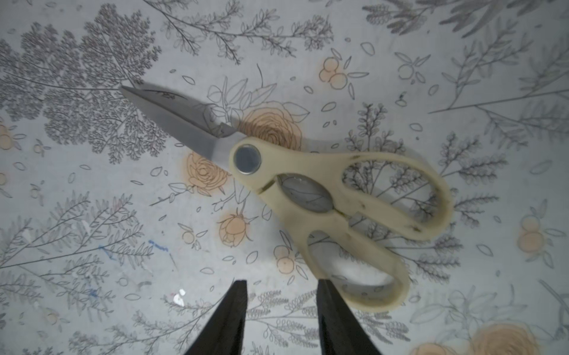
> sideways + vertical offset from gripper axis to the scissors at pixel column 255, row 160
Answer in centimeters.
The sideways and vertical offset from the gripper's axis to the scissors at pixel column 255, row 160 is 1.5 centimeters left and 4.6 centimeters up.
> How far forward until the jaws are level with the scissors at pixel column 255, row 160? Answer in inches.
About 1.5 inches, forward only.
